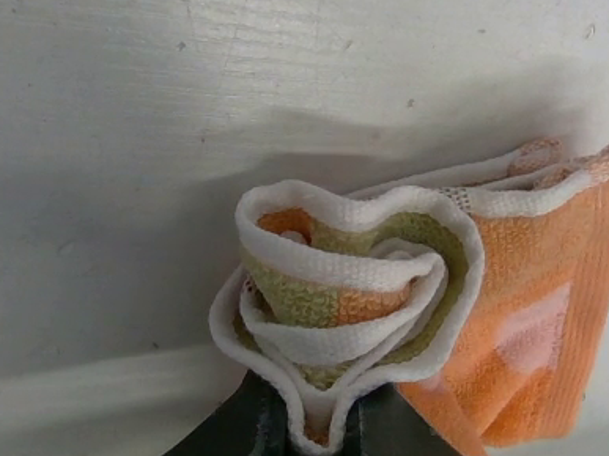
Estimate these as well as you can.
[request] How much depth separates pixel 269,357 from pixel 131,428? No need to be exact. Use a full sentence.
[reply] Pixel 131,428 sits deeper in the scene than pixel 269,357, by 2 in.
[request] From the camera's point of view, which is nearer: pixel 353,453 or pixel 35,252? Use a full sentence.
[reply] Between pixel 353,453 and pixel 35,252, the one closer to the camera is pixel 353,453.
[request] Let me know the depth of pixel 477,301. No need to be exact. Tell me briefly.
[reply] Pixel 477,301 is at a depth of 6 in.
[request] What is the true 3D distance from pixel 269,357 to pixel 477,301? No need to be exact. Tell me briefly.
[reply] Between pixel 269,357 and pixel 477,301, the distance is 2 in.
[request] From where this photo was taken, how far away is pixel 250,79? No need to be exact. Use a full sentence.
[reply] The distance from the camera to pixel 250,79 comes out to 4 in.
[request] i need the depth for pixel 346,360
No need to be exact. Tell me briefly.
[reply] In camera coordinates, pixel 346,360 has a depth of 4 in.
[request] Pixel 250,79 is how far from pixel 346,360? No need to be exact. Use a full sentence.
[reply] Measured in 3D, the distance from pixel 346,360 to pixel 250,79 is 2 in.
